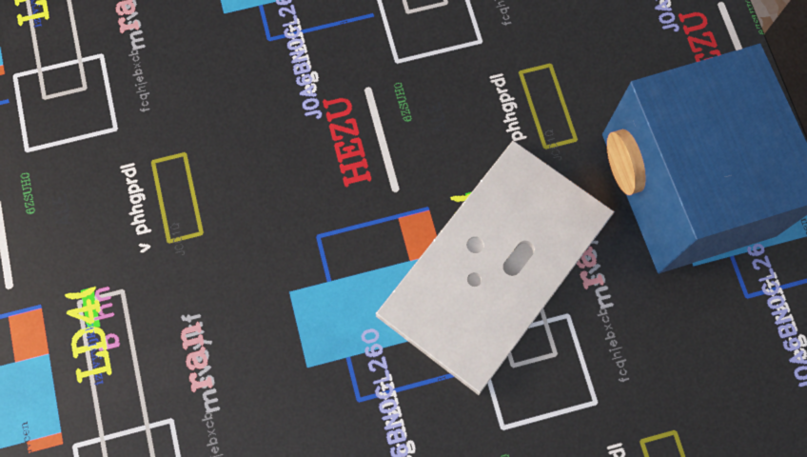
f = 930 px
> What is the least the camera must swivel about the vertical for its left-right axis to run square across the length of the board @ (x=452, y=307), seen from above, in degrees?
37 degrees
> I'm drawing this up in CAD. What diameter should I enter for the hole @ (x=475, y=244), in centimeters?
1.0 cm
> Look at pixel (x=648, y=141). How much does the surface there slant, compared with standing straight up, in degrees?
0 degrees
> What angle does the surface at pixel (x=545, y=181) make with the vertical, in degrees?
90 degrees
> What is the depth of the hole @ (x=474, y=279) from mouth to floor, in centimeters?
0.4 cm
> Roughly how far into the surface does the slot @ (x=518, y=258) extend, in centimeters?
0.7 cm
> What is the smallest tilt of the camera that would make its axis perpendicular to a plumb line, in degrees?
74 degrees
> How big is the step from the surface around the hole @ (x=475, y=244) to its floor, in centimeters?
0.3 cm
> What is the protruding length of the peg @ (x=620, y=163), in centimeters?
0.6 cm
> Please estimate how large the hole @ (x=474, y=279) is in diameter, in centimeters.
0.8 cm
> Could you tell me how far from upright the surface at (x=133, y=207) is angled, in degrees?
90 degrees
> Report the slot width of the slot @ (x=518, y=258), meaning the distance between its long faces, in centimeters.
1.0 cm
